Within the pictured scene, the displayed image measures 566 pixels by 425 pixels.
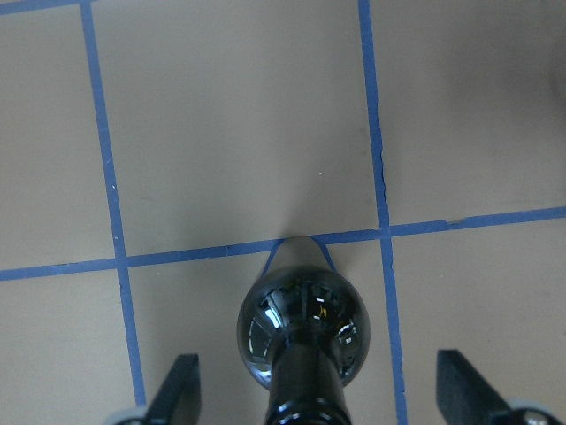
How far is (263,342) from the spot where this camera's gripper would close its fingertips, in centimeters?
5.1

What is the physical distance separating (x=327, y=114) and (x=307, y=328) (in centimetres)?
22.2

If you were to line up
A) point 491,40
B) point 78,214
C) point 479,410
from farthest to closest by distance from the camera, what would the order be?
point 78,214 → point 491,40 → point 479,410

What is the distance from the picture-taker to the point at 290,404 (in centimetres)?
13.6

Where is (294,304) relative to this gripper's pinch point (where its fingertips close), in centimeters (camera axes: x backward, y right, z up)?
(-4.5, -0.8, 1.3)

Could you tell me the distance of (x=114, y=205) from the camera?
375 millimetres

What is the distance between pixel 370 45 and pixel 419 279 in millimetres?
211

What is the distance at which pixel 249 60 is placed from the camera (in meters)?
0.361

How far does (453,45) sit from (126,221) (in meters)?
0.330

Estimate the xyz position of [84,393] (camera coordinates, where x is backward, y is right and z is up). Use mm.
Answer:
(-390, -195, -176)

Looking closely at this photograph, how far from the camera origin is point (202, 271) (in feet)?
1.235

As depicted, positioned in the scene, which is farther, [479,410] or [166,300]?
[166,300]

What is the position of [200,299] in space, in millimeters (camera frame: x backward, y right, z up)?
(-378, -81, -83)

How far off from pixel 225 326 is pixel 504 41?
0.354 meters

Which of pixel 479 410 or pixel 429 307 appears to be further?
pixel 429 307

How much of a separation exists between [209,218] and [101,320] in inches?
5.60

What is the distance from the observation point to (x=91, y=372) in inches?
15.26

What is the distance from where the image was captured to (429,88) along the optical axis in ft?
1.170

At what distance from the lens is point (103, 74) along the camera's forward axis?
1.204ft

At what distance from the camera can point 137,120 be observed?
14.51 inches

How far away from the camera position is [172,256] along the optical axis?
376mm

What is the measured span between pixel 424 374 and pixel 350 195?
0.179 metres

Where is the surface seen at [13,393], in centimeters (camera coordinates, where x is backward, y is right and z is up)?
(-39.3, -26.6, -17.8)

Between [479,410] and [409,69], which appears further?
[409,69]

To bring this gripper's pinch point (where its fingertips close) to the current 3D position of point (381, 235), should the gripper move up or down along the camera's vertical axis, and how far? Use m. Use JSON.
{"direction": "up", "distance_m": 0.037}

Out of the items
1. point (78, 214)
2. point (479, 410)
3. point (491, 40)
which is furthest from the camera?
point (78, 214)

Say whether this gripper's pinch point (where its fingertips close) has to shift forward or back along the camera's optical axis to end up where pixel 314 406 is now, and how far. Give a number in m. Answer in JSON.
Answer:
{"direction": "back", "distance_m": 0.026}
